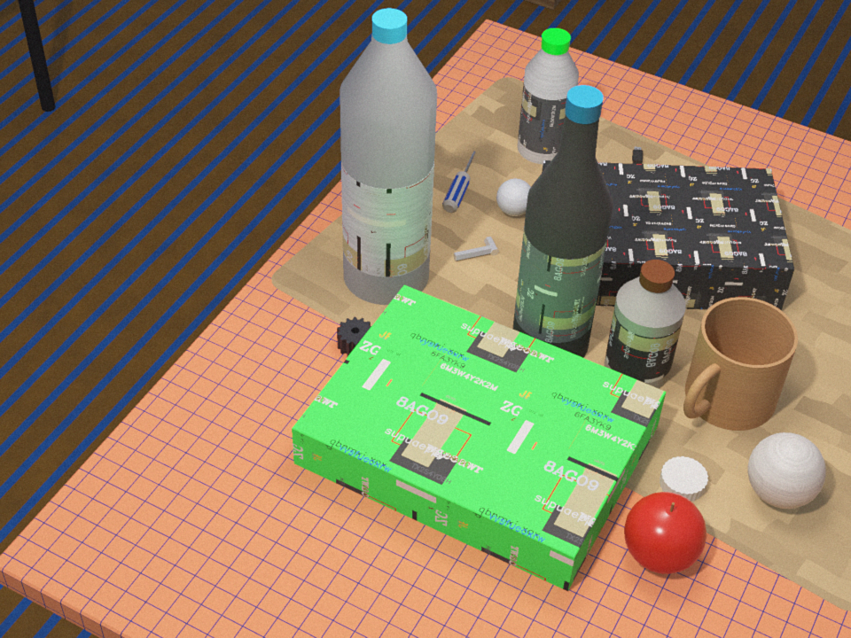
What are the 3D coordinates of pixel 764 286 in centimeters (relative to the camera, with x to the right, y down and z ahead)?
(33.6, -3.2, 136.1)

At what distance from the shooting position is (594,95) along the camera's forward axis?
1133 mm

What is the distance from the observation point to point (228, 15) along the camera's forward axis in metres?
3.026

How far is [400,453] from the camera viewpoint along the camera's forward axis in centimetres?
118.6

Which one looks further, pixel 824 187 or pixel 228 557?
pixel 824 187

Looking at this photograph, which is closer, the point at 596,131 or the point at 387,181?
the point at 596,131

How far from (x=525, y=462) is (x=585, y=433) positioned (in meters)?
0.064

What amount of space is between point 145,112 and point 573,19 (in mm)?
969

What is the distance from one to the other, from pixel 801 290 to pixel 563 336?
0.288m

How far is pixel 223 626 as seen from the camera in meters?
1.125

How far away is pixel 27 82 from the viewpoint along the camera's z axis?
284.1 centimetres

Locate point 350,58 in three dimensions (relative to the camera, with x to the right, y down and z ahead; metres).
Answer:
(-0.160, -0.557, 2.933)

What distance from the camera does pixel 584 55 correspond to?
167.7 centimetres

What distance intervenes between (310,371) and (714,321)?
1.263 feet

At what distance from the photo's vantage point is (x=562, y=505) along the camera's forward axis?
115.3 cm

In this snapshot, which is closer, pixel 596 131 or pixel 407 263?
pixel 596 131

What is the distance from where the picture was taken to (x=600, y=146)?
155.8cm
